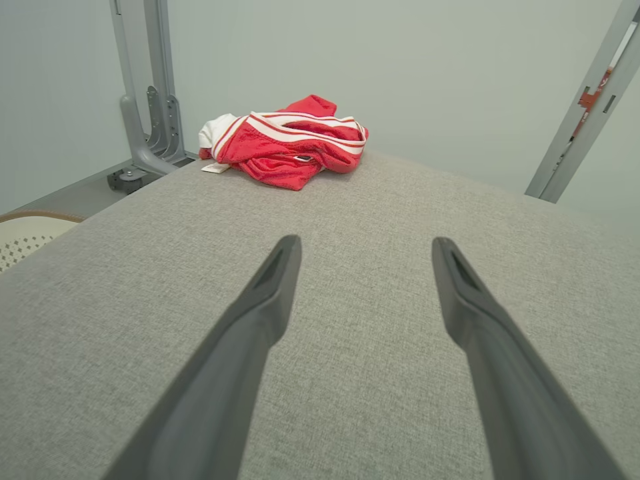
How big is the garment along its longest side in mm?

192 millimeters

What depth would a depth sensor at the camera report for the garment in mm?

368 millimeters

